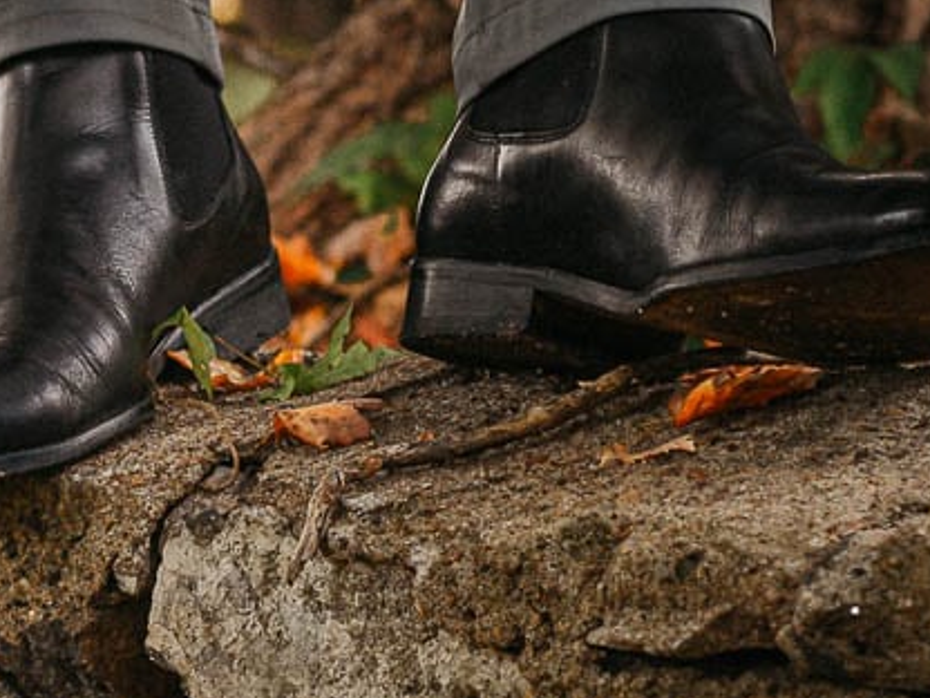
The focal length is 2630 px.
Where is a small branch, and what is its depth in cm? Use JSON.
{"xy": [457, 453], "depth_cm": 118.2}
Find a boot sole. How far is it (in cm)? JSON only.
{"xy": [729, 307], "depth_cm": 112.1}
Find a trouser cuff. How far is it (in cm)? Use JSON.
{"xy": [604, 3], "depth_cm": 120.7}
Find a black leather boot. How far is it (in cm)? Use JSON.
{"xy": [689, 218], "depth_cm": 115.8}
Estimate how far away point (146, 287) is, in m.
1.275
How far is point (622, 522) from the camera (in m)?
1.080
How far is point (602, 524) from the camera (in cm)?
108.2
